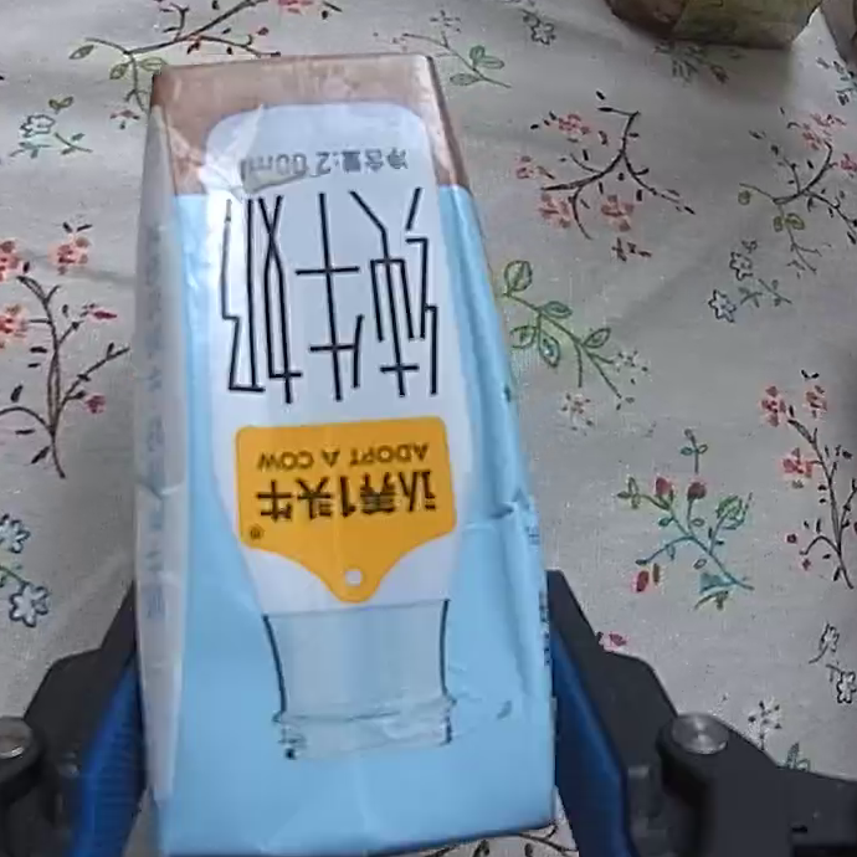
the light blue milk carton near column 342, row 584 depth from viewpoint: 8.4 cm
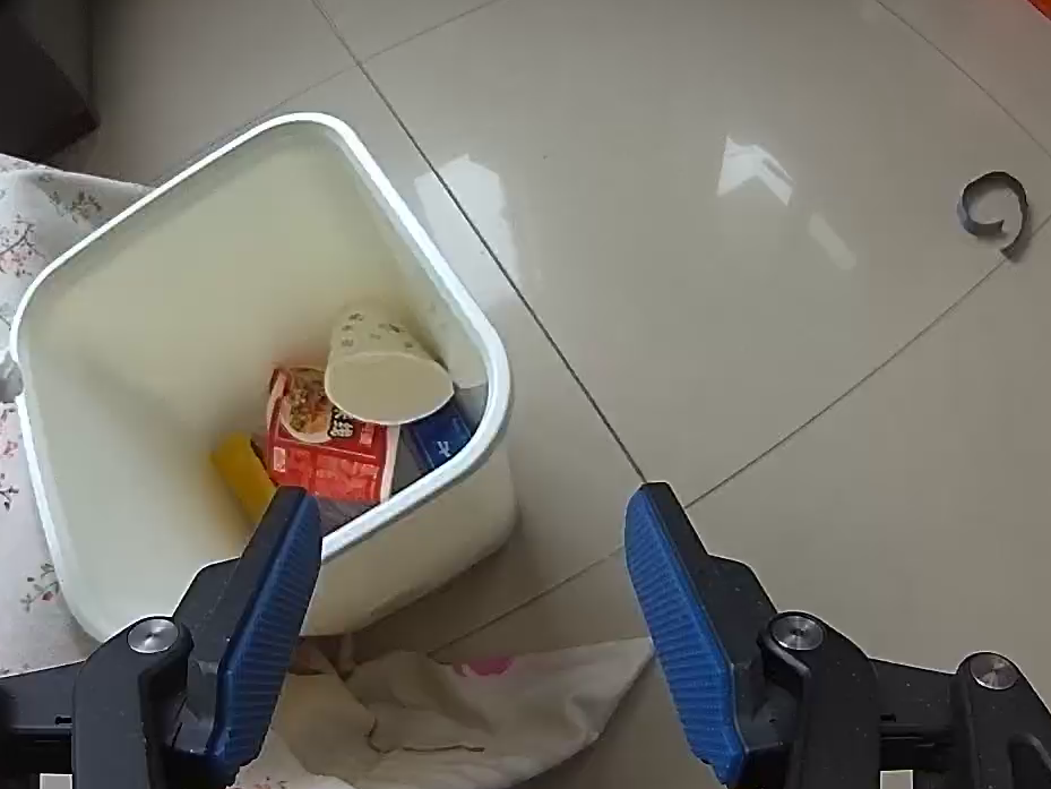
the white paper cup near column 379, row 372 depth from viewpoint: 44.1 cm
